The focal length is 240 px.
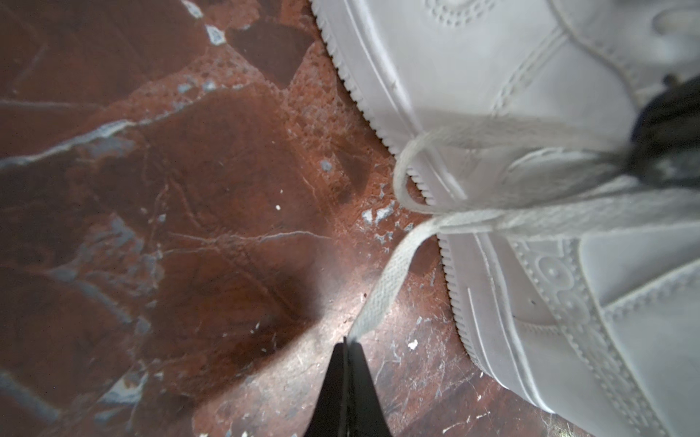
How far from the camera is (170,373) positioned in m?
0.090

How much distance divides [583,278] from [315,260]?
0.092m

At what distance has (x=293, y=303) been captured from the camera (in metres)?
0.107

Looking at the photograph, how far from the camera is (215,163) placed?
0.301ft

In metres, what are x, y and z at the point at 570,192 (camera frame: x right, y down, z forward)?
(0.058, -0.006, 0.064)

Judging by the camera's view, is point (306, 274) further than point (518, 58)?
Yes

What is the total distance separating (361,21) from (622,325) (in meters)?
0.121

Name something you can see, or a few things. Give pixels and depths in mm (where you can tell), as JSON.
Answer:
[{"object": "flat white lace", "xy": [387, 272]}, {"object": "shoe", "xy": [492, 68], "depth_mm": 67}]

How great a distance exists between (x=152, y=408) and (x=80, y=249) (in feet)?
0.189

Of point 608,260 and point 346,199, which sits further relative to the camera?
point 346,199

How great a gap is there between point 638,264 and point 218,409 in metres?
0.144

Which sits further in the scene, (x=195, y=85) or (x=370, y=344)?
(x=370, y=344)

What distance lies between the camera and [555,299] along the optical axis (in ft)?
0.270

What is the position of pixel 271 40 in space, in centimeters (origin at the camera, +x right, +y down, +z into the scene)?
(-3.0, -6.6, 9.7)

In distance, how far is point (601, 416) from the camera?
0.291 ft

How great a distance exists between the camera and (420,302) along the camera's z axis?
13.7 centimetres

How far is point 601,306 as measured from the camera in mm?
72

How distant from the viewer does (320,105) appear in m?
0.107
